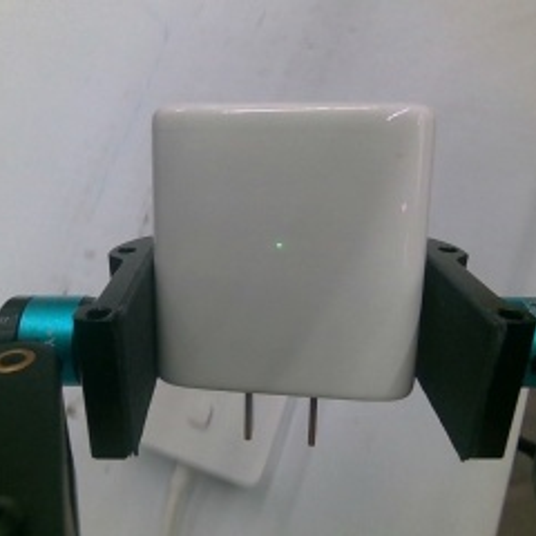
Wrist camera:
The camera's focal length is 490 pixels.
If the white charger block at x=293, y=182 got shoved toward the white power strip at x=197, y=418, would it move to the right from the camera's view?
no
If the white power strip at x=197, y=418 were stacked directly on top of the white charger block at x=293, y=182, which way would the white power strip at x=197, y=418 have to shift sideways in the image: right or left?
right
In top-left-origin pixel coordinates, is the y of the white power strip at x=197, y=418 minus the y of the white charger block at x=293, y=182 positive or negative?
positive
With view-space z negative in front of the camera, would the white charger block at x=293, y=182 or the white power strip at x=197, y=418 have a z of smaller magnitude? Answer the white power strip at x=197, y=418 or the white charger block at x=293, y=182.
the white charger block
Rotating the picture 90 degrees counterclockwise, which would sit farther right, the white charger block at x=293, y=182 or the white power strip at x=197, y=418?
the white power strip
